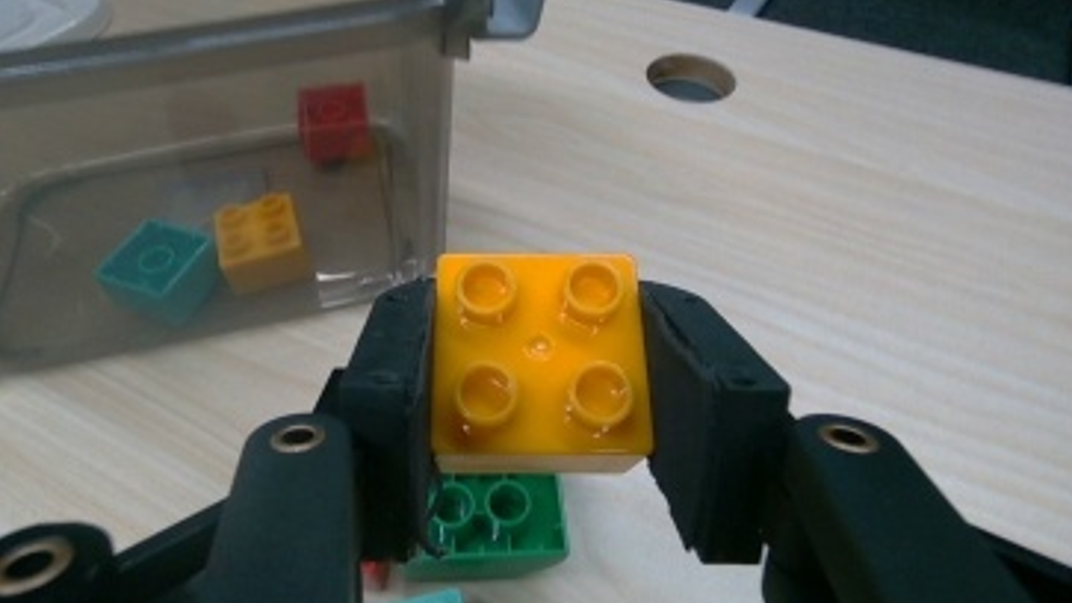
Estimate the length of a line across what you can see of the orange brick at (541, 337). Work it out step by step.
True span: about 3.4 cm
Opposite edges: (541, 255), (541, 471)
Span in the image = 471 - 255 = 216 px
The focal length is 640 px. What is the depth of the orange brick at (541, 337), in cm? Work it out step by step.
Distance = focal length * true span / span in the image = 640 * 3.4 / 216 = 10.1 cm
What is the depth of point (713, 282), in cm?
26.7
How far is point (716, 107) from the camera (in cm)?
34.4
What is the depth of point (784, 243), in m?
0.281
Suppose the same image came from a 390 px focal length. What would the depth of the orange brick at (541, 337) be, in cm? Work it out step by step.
Distance = focal length * true span / span in the image = 390 * 3.4 / 216 = 6.1 cm
